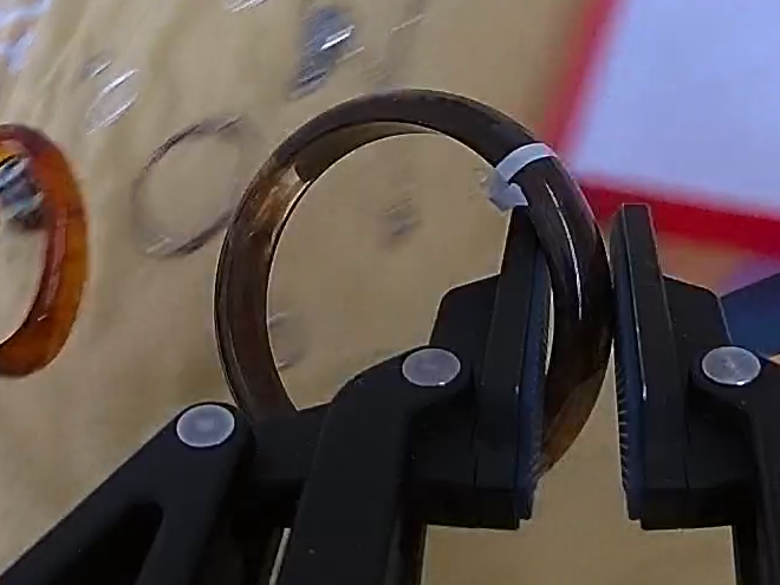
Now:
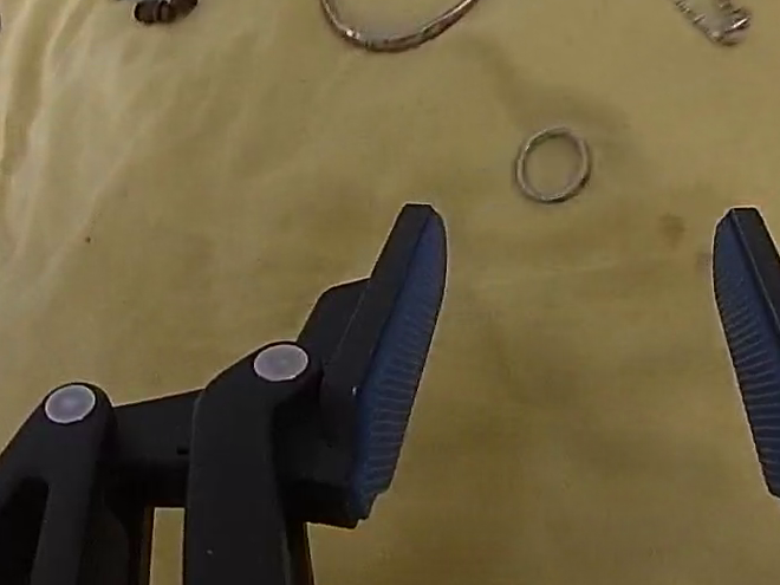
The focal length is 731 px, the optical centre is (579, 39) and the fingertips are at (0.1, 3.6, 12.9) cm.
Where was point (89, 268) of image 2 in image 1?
out of view
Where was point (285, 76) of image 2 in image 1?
[112, 272]
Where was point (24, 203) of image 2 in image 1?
out of view
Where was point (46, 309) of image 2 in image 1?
out of view
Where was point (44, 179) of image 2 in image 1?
out of view
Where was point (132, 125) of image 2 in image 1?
[15, 315]
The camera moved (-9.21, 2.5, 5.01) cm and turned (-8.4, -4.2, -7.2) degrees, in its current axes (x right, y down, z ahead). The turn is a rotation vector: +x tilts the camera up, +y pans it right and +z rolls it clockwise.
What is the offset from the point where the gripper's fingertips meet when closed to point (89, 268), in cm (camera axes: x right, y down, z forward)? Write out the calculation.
Same point in image 1: out of view, so can't triangulate
Estimated depth ≈ 19.5 cm
Right of the camera ≈ -16.4 cm
Down from the camera ≈ 7.7 cm
From the fingertips = (right, down, depth) - fingertips = (-16.4, 7.7, 19.5) - (0.1, 3.6, 12.9) = (-16.5, 4.1, 6.6) cm
Would closing now pinch that exact spot? no
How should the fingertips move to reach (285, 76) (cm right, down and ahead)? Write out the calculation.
Same point in image 1: (112, 272)
Lens distortion: too large to triangulate
Estimated depth ≈ 23.1 cm
Right of the camera ≈ -9.9 cm
Down from the camera ≈ 1.2 cm
From the fingertips = (right, down, depth) - fingertips = (-9.9, 1.2, 23.1) - (0.1, 3.6, 12.9) = (-10.0, -2.4, 10.2) cm
Would closing now pinch that exact spot? no
